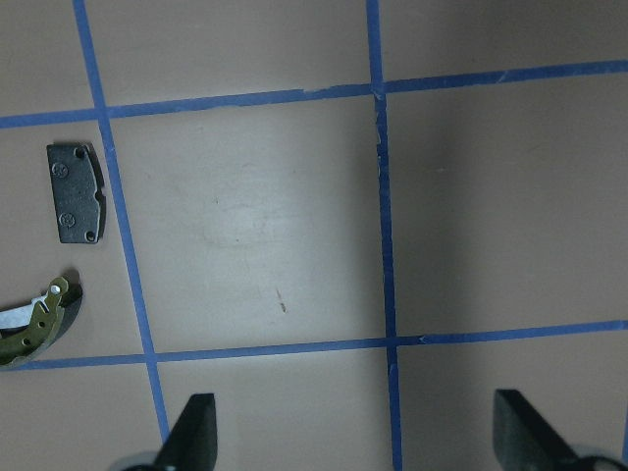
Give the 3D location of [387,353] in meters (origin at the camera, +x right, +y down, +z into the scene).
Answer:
(0.070, 0.115, 0.450)

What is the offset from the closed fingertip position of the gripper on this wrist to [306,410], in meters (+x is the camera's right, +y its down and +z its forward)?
(-0.023, 0.121, 0.310)

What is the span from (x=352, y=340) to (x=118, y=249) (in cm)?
24.0

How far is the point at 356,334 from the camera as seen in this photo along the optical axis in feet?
1.462

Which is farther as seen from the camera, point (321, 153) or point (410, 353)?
point (410, 353)

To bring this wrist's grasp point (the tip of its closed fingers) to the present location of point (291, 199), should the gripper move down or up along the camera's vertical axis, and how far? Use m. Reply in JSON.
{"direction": "up", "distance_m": 0.092}

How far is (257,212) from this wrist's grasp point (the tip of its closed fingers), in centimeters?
27.6

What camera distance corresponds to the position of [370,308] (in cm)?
43.8

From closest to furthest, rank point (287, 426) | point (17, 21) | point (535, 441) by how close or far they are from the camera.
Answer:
point (535, 441), point (17, 21), point (287, 426)

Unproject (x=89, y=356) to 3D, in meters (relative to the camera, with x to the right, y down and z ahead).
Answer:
(-0.229, 0.120, 0.458)

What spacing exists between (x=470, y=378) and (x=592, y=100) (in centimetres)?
27.8

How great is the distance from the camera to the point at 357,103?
389 mm

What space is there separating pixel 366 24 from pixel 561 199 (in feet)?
0.754

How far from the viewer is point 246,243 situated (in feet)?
1.390

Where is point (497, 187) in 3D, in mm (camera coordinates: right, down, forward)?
(161, -44, 405)

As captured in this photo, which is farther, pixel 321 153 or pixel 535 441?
pixel 321 153

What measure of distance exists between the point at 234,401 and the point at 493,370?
0.264m

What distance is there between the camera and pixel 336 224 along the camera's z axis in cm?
41.7

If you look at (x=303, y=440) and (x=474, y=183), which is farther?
(x=303, y=440)

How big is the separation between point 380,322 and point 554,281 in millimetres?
168

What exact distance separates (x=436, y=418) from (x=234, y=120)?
356 mm

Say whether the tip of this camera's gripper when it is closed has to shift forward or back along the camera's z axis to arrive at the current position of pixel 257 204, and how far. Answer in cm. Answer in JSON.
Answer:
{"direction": "forward", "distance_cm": 25.4}

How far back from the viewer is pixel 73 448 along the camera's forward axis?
1.602 feet

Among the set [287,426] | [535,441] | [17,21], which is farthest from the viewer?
[287,426]

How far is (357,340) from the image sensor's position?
447 millimetres

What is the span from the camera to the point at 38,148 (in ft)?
1.327

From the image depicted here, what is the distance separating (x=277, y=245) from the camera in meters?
0.424
